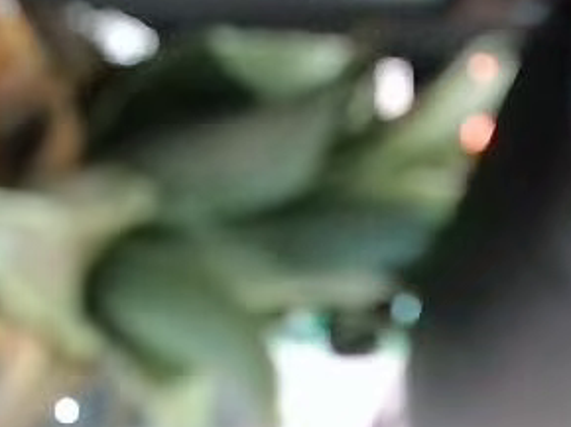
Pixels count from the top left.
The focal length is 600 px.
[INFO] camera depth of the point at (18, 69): 12.2 cm
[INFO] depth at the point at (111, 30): 12.0 cm
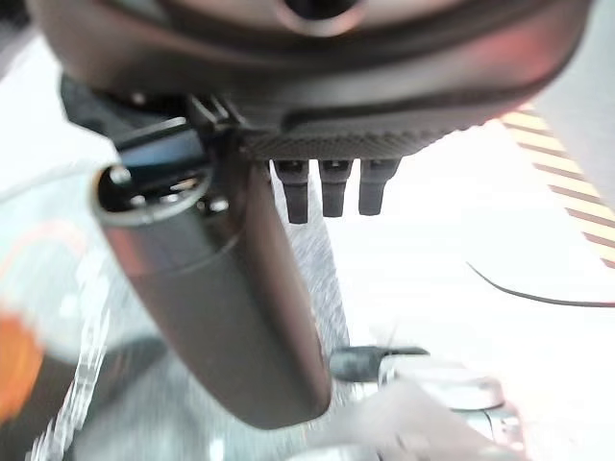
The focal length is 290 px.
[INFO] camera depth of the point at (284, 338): 7.2 cm
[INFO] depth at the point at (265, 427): 8.8 cm
